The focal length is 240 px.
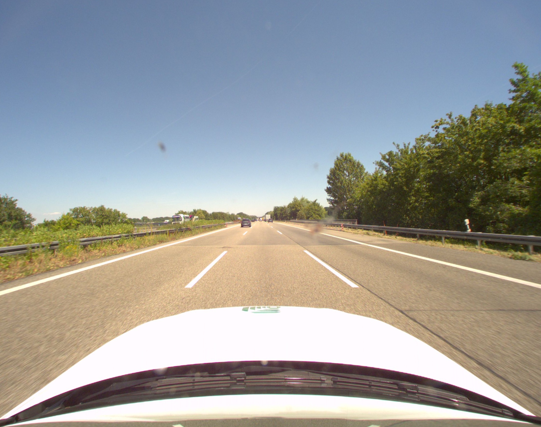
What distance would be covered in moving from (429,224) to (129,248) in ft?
65.2

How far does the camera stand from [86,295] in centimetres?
470

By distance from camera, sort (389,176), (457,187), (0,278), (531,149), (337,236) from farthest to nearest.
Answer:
(389,176)
(337,236)
(457,187)
(531,149)
(0,278)

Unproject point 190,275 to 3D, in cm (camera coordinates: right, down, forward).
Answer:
(-221, 169, 637)

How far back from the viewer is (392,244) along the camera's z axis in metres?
13.2

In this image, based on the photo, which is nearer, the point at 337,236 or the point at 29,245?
the point at 29,245

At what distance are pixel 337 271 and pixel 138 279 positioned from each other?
17.6 feet

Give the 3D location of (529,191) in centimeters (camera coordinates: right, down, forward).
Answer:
(1141, -97, 1115)

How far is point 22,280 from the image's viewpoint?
19.4 feet

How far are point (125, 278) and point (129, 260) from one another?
2929 mm

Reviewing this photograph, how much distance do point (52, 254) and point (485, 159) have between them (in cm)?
2399

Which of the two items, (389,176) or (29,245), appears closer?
(29,245)

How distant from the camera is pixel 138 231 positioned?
17.1 metres

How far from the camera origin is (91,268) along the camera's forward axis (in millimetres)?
7350

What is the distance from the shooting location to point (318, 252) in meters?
10.8

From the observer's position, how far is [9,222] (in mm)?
28176

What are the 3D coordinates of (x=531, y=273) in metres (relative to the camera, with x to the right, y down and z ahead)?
(6.67, 1.54, 6.46)

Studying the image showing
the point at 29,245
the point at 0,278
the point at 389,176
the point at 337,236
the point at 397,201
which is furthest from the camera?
the point at 389,176

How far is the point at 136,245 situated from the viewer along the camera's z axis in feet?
43.8

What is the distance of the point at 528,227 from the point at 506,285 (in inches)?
324

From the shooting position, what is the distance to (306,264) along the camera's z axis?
7.93 m

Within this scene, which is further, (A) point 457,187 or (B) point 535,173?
(A) point 457,187

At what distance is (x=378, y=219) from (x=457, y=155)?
381 inches
